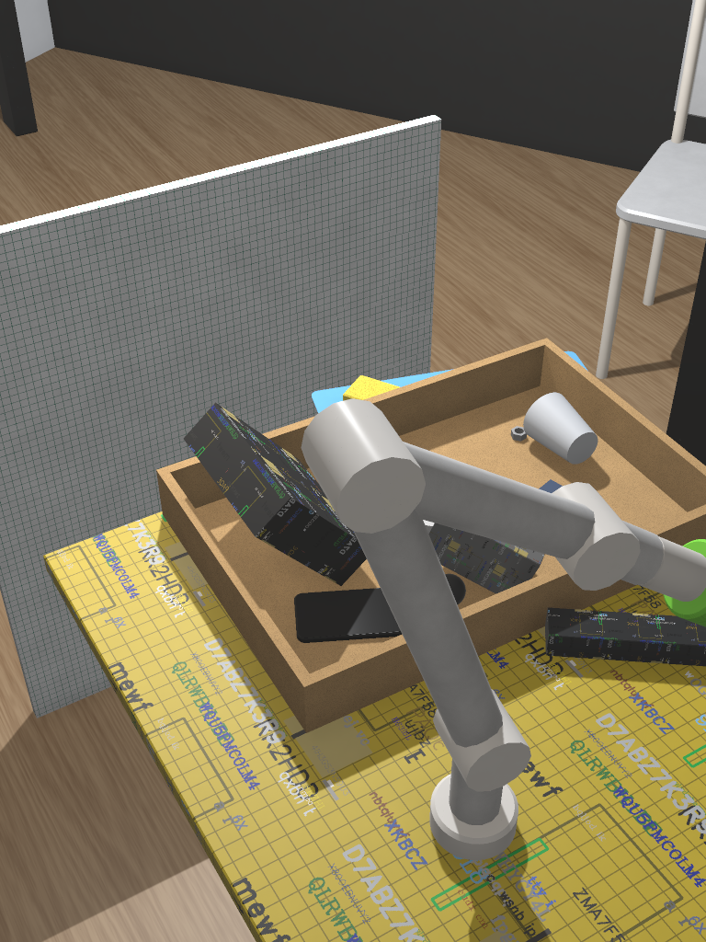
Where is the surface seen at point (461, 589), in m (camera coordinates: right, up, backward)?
(0.126, -0.137, -1.394)

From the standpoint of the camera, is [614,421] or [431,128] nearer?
[614,421]

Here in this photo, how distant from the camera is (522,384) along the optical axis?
1732 mm

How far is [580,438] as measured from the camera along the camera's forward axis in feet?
5.151

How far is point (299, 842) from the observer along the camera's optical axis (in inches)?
46.30

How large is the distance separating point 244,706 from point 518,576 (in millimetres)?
344

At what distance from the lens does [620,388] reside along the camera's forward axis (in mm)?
2921

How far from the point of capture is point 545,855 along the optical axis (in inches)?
45.80

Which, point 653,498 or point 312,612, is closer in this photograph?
point 312,612

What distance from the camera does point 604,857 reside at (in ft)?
3.810

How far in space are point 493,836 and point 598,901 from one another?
0.114 m

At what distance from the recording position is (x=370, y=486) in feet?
2.639

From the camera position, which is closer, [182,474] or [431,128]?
[182,474]

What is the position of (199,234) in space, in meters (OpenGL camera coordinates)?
(-0.226, 0.348, -1.763)

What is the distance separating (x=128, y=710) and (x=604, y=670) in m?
0.531

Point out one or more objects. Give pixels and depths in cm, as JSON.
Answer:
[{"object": "phone", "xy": [344, 615], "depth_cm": 139.2}, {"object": "box", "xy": [275, 495], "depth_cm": 132.6}]

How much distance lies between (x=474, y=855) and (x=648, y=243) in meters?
2.640

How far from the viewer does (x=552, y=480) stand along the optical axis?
1546 mm
